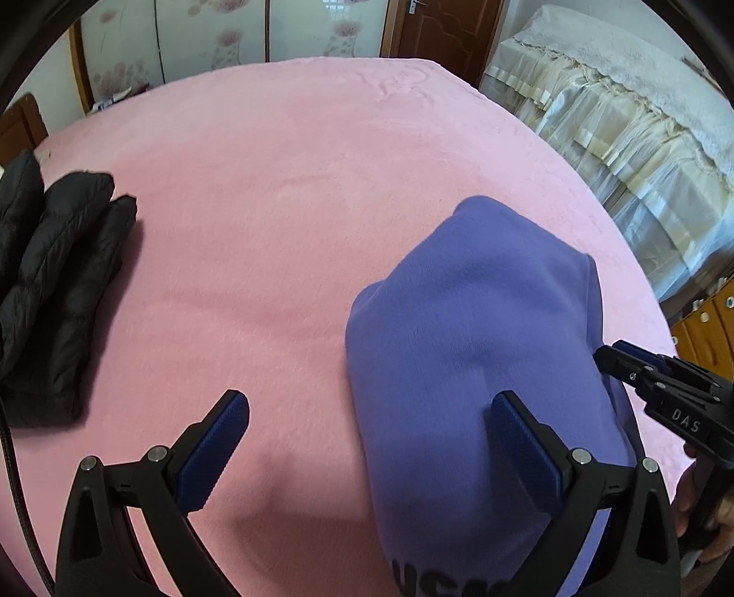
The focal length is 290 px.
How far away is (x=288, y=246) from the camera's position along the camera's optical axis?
0.902ft

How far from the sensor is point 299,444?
0.174 m

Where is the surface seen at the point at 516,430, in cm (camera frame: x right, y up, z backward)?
(5.0, -4.4, -8.1)

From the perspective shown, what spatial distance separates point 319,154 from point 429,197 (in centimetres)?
17.6

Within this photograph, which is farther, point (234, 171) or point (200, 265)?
point (234, 171)

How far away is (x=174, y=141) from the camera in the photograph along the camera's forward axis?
442 millimetres

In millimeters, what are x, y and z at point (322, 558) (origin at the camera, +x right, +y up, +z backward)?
(-29, -167, -130)

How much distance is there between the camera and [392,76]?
0.737 metres

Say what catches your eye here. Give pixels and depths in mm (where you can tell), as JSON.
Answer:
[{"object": "folded black puffer jacket", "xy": [54, 294]}, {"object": "purple fleece sweatshirt", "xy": [471, 350], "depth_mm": 119}, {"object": "cream frilled cover", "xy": [640, 125]}, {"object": "pink bed cover", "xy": [284, 191], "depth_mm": 328}]

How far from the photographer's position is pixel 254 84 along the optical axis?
0.677m

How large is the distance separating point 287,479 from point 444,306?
0.487ft

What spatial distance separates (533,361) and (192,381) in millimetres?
228

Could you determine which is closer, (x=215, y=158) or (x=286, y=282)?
(x=286, y=282)

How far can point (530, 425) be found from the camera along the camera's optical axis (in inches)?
3.02

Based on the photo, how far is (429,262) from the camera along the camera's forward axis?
0.473 feet

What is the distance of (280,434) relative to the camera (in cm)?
17.7

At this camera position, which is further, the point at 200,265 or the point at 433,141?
the point at 433,141

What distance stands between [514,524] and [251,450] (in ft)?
0.545
